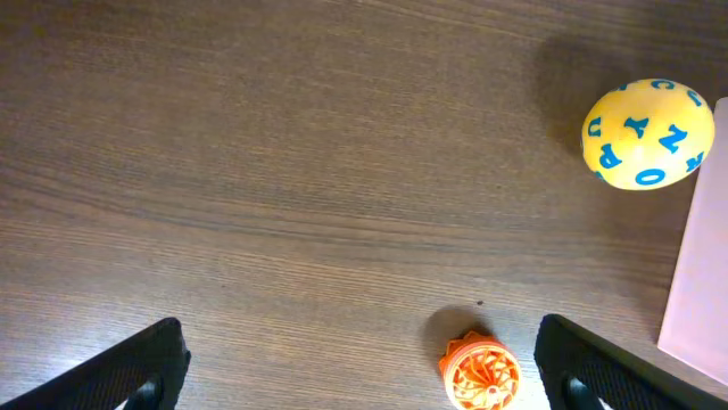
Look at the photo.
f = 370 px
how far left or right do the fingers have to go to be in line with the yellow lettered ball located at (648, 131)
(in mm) right by 156 millimeters
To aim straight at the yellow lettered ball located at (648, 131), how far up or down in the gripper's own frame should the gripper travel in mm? up by 21 millimeters
